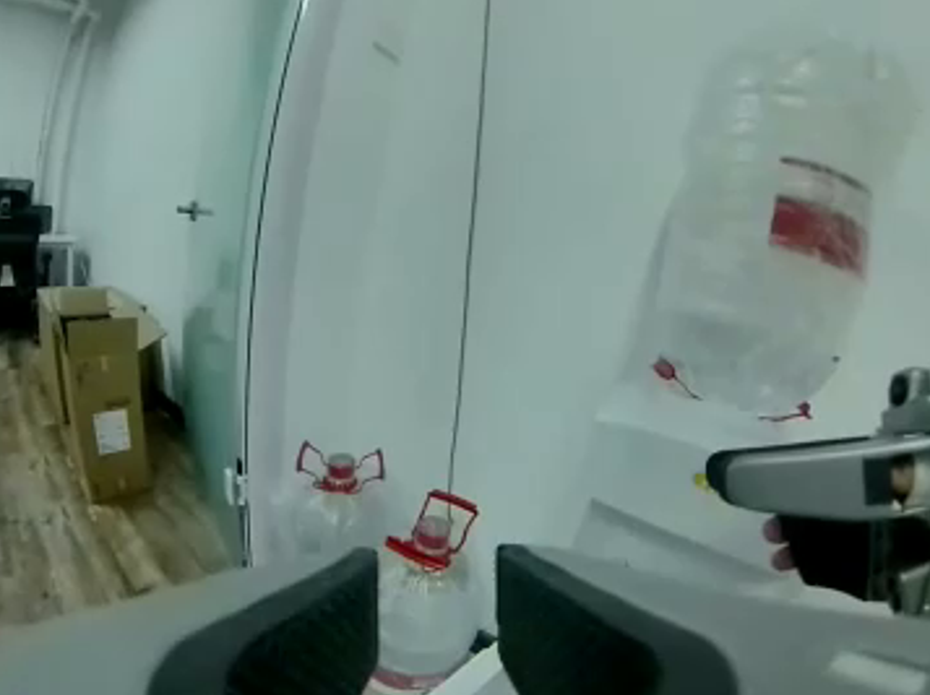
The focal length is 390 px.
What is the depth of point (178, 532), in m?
1.106
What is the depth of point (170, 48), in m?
1.522
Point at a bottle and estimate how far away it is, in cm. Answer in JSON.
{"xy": [337, 516], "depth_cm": 79.0}
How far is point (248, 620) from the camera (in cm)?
6.2
